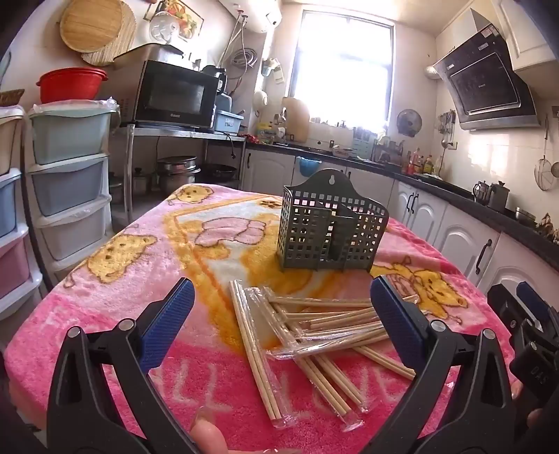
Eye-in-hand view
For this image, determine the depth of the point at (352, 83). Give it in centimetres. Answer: about 189.8 centimetres
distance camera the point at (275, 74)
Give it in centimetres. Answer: about 190.4 centimetres
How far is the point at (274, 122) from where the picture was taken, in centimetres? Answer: about 181.1 centimetres
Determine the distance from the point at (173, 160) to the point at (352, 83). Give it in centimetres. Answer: about 201.6 centimetres
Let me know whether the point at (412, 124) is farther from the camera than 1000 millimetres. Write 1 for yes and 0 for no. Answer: 1
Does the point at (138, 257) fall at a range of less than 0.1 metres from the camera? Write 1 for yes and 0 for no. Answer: 0
